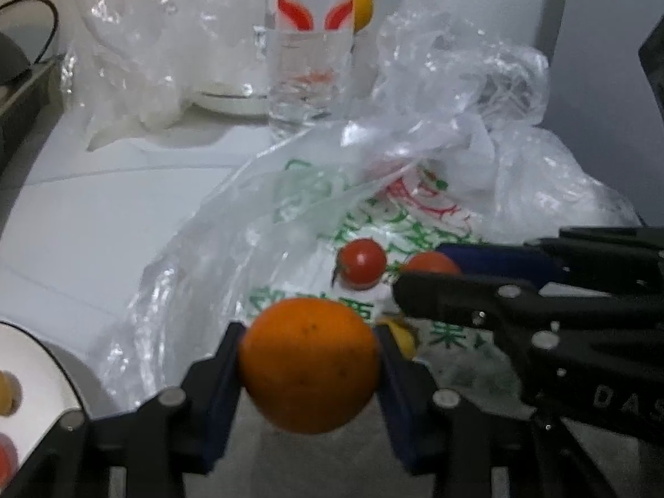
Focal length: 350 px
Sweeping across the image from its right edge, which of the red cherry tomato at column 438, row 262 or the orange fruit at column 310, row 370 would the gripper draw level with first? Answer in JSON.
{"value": "the red cherry tomato"}
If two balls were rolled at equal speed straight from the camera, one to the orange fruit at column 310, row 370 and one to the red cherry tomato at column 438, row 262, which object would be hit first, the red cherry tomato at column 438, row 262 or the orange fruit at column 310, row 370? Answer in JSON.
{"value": "the orange fruit"}
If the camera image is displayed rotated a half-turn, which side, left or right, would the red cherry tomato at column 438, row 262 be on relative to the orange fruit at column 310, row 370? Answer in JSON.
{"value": "left"}
